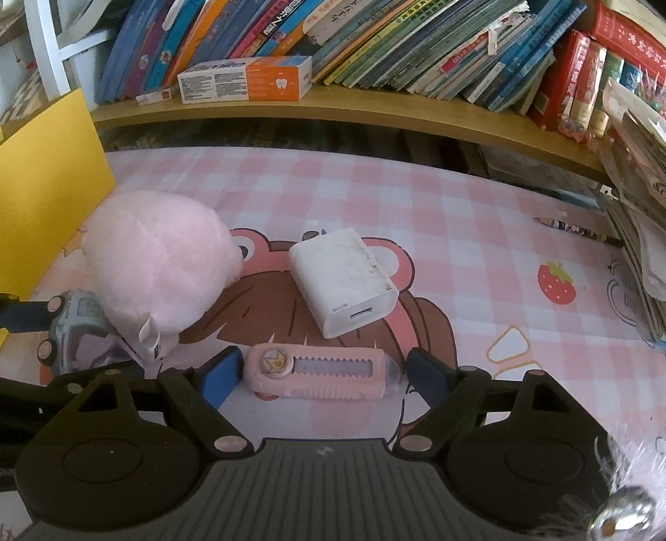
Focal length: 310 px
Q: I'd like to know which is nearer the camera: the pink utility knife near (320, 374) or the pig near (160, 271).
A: The pig
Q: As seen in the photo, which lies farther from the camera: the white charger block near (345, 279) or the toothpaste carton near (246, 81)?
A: The toothpaste carton
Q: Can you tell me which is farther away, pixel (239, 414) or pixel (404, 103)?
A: Pixel (404, 103)
